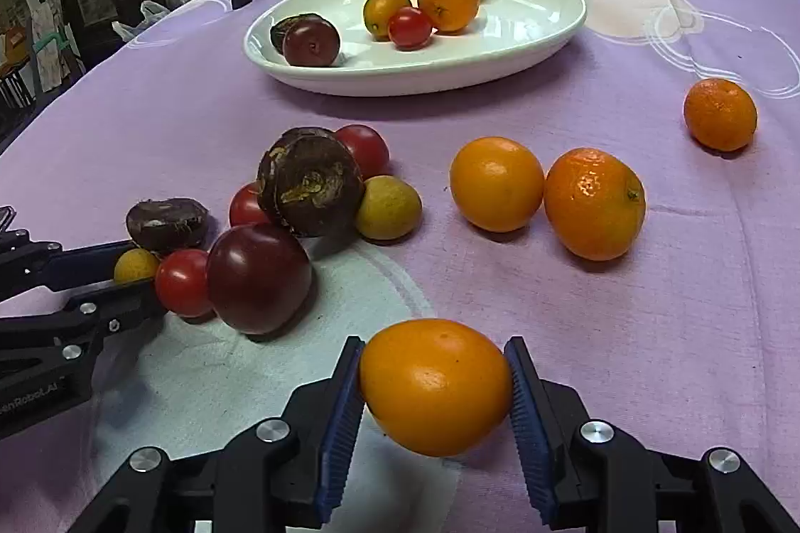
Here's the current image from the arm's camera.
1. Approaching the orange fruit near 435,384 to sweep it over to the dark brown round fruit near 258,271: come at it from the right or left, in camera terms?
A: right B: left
A
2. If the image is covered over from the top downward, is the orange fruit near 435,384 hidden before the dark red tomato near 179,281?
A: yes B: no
B
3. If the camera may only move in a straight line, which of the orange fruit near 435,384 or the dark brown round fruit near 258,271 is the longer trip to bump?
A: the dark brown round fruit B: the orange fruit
A
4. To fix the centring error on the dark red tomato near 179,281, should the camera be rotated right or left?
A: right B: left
B
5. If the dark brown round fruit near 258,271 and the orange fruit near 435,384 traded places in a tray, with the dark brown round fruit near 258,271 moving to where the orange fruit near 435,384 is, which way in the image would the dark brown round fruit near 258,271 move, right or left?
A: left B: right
B
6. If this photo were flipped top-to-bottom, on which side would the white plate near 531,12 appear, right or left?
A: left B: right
B
